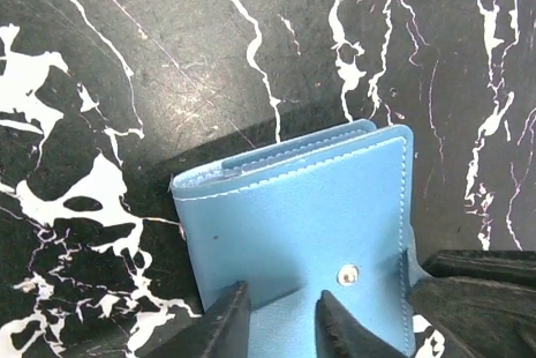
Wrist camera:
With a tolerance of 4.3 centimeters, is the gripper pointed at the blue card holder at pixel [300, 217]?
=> Yes.
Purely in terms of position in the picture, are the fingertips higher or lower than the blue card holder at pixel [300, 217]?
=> Lower.
